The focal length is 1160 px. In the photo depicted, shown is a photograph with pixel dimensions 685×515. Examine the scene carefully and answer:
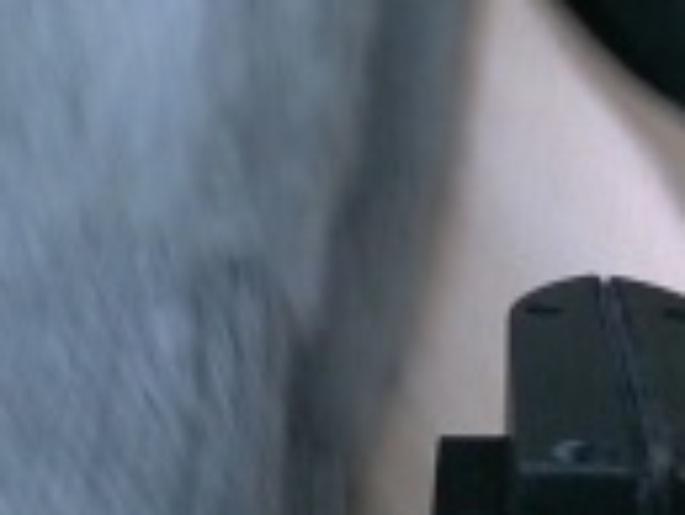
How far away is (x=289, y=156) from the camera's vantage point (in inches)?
6.93

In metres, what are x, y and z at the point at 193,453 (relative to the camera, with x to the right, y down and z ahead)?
(-0.018, 0.024, 0.146)

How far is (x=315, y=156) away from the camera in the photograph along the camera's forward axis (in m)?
0.18

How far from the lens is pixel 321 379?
0.17m

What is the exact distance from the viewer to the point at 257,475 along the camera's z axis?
0.485 feet

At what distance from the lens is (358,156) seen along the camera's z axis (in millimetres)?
192

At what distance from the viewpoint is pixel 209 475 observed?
144mm

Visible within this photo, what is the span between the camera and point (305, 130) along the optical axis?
179 mm

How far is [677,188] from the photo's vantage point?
0.582 feet

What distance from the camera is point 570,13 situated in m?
0.20
